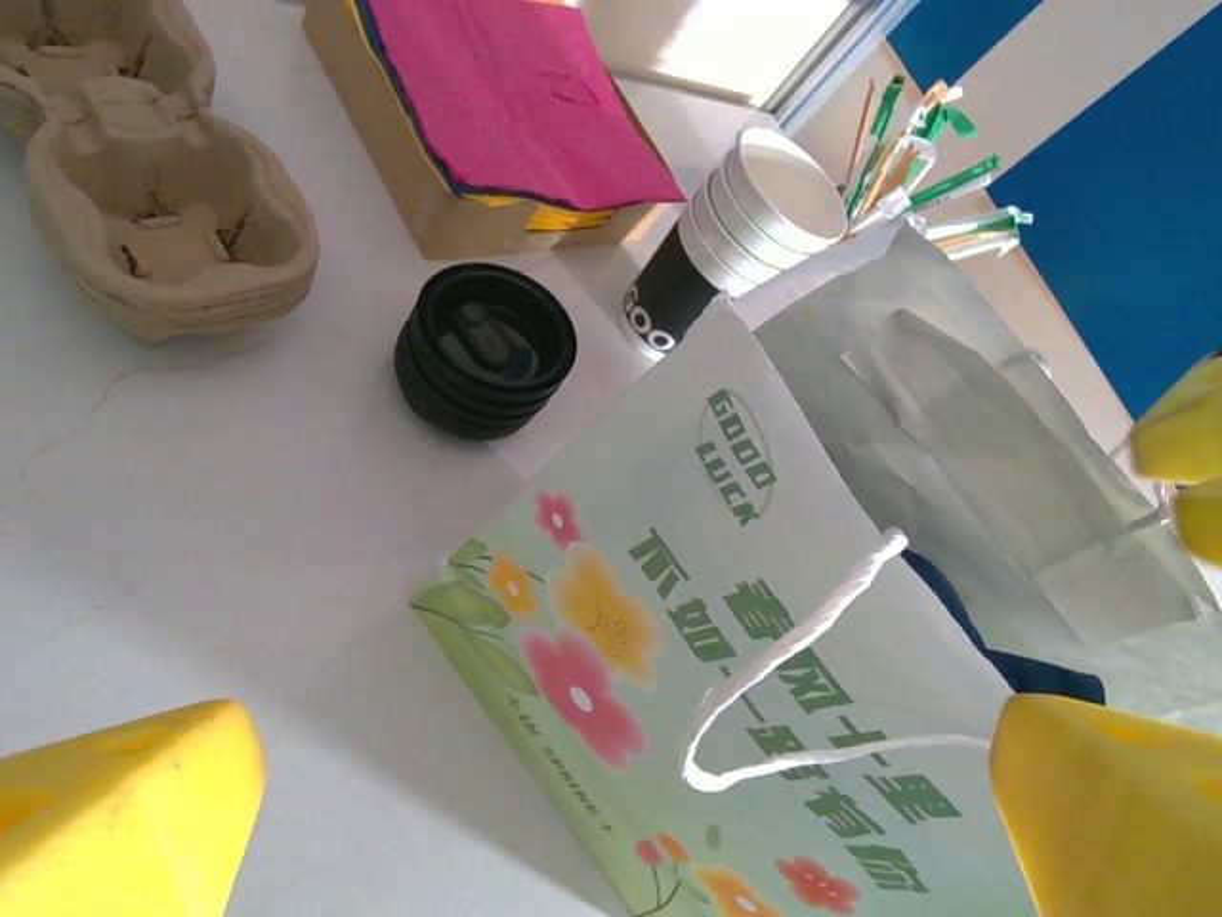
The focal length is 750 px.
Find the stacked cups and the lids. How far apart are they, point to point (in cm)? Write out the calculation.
Stacked cups: pixel (755, 230), depth ≈ 44.5 cm
Lids: pixel (485, 348), depth ≈ 41.4 cm
Difference in the image plane ≈ 17.2 cm
Depth difference = 44.5 - 41.4 = 3.1 cm
Total distance = √(difference in the image plane² + depth difference²) = √(17.2² + 3.1²) = 17.5 cm
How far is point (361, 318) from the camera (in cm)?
43.8
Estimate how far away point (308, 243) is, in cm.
35.7
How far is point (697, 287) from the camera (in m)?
0.491
